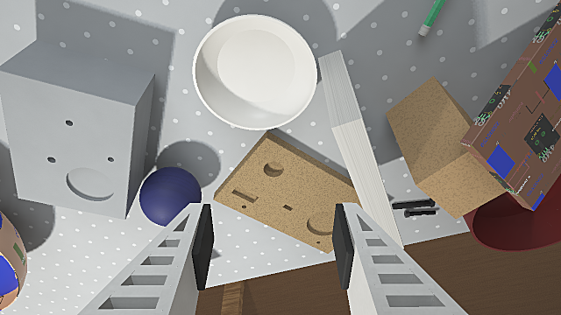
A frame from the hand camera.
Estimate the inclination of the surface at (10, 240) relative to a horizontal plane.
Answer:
73 deg
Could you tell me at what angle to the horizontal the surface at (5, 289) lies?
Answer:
64 deg
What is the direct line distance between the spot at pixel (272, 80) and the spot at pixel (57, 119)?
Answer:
7.5 in
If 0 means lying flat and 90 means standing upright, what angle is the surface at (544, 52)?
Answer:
31 deg
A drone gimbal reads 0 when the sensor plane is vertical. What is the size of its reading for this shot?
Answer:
51 deg
